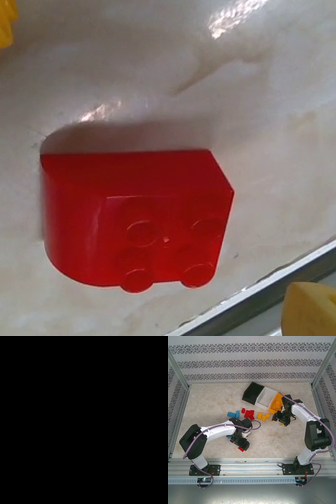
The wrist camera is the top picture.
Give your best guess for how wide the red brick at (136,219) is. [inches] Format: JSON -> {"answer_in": 1.9}
